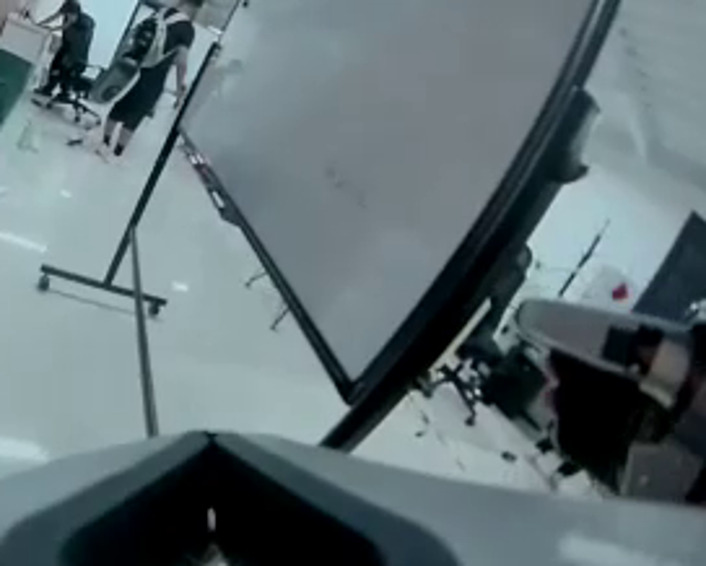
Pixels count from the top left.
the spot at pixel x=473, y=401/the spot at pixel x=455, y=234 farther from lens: spot at pixel x=473, y=401
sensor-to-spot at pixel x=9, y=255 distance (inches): 44.3
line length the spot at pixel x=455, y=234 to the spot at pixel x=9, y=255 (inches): 63.2
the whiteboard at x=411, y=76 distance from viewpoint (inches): 17.0
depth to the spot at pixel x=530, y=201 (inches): 12.3
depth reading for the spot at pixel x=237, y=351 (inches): 68.2
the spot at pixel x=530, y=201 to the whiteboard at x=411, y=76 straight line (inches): 8.5
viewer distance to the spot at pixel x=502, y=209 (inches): 12.5
